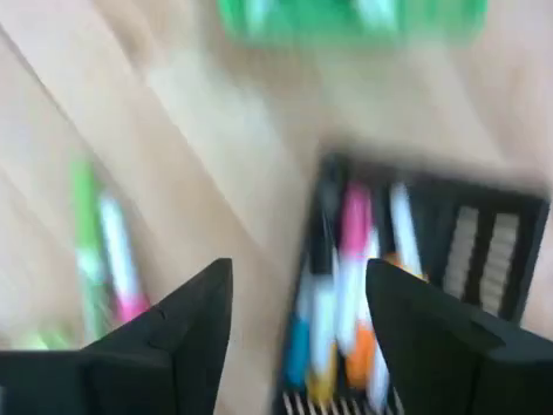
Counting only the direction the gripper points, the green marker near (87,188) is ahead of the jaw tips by 8.9 centimeters.
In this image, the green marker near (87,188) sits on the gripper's left.
